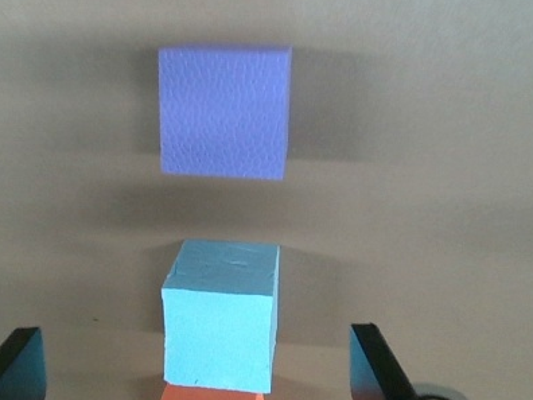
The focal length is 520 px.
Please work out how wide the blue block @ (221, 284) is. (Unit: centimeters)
~5.9cm
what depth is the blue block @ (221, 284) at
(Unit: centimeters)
~27.6cm
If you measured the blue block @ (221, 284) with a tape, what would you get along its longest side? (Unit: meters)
~0.083m
